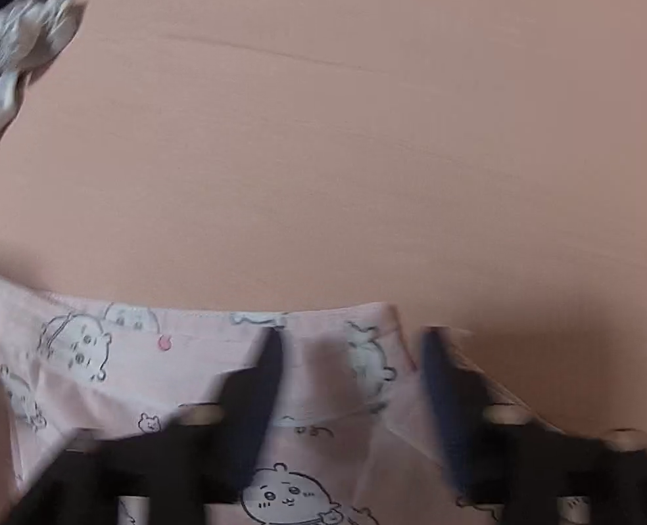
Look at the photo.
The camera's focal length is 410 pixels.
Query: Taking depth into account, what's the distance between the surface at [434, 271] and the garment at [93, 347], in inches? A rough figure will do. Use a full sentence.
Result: The Euclidean distance from the surface at [434, 271] to the garment at [93, 347] measures 6 in.
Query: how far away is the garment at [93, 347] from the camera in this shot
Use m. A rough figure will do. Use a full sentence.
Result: Along the camera's viewing axis, the garment at [93, 347] is 0.18 m out.
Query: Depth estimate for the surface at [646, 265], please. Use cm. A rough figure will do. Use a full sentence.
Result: The depth of the surface at [646, 265] is 12 cm.
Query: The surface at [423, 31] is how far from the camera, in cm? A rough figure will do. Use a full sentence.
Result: Measured from the camera, the surface at [423, 31] is 17 cm away.
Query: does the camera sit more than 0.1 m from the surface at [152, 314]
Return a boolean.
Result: True
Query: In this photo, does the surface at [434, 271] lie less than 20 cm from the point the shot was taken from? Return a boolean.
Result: True
